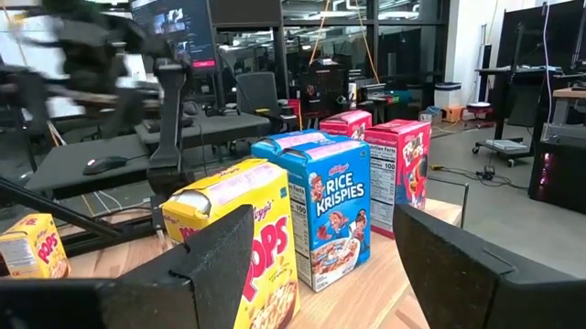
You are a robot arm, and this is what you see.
farther from camera (the boxes at (326, 215) vs the surface at (91, 41)): surface at (91, 41)
the surface at (541, 142) depth from viewpoint (meters): 2.41
the surface at (548, 111) depth estimate (meters): 2.78
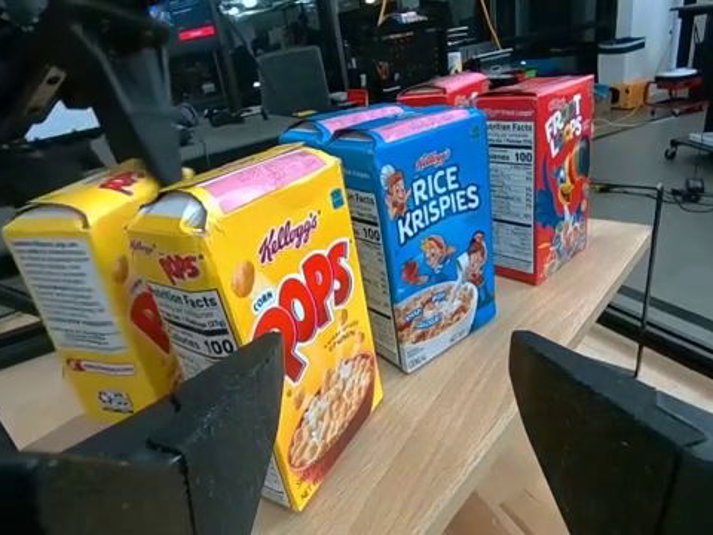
farther from camera (the light-wood shelf at (484, 384) vs the surface at (248, 289)): light-wood shelf at (484, 384)
the surface at (443, 265) depth from viewpoint (meters): 0.28
the surface at (321, 440) depth estimate (meters): 0.22
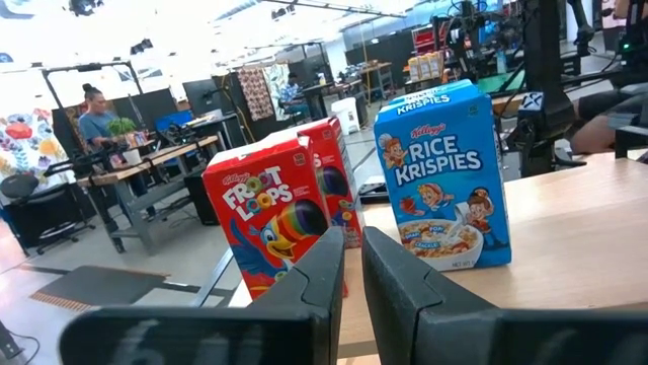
farther from camera (the red boxes at (274, 217) vs the surface at (308, 132)): surface at (308, 132)
the surface at (335, 99) depth from viewpoint (meters): 4.84
the surface at (477, 258) depth estimate (meters): 0.23
